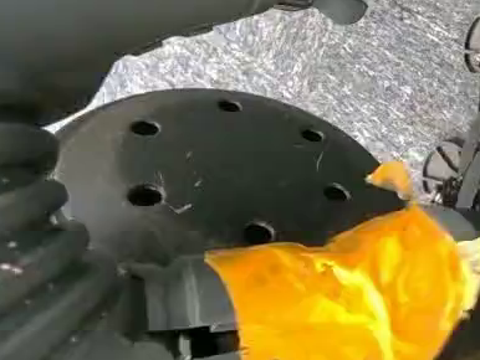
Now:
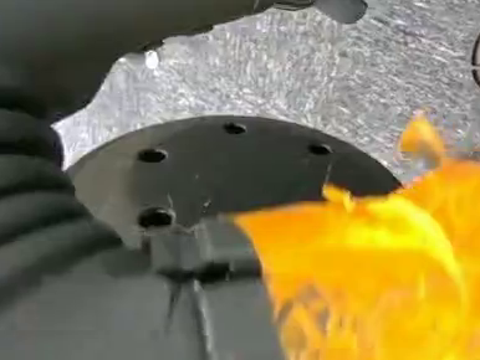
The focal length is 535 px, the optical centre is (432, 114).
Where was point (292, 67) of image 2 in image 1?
[283, 28]
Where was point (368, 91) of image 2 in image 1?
[358, 61]
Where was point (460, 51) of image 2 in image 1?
[455, 33]
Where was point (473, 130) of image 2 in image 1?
[458, 113]
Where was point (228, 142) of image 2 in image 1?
[222, 119]
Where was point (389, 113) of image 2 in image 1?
[377, 86]
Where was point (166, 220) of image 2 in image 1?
[155, 198]
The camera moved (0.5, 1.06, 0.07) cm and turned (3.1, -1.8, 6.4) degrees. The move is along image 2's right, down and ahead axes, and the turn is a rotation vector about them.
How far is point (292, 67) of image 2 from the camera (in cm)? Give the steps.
Same point in image 1: (283, 28)
Lens distortion: small
Corrected for the turn = (283, 28) rotated by (-3.1, 1.8, -6.4) degrees = (295, 74)
Parallax in y = 74 - 67 = 7 px, too small to triangulate
Depth ≈ 83.9 cm
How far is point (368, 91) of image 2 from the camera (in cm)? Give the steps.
Same point in image 1: (358, 61)
Lens distortion: small
Corrected for the turn = (358, 61) rotated by (-3.1, 1.8, -6.4) degrees = (371, 98)
Parallax in y = 98 - 91 = 7 px, too small to triangulate
Depth ≈ 77.7 cm
